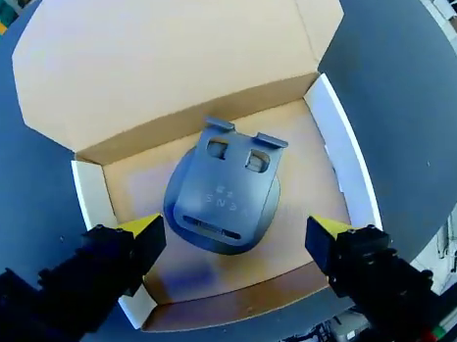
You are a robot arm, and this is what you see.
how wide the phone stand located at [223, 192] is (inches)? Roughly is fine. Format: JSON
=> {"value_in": 3}
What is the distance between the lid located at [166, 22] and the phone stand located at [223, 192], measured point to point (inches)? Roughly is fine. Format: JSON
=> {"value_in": 4}
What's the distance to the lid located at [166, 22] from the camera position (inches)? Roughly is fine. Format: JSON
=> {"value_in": 4}
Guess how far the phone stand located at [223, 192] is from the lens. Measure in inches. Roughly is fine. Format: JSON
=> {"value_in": 5}
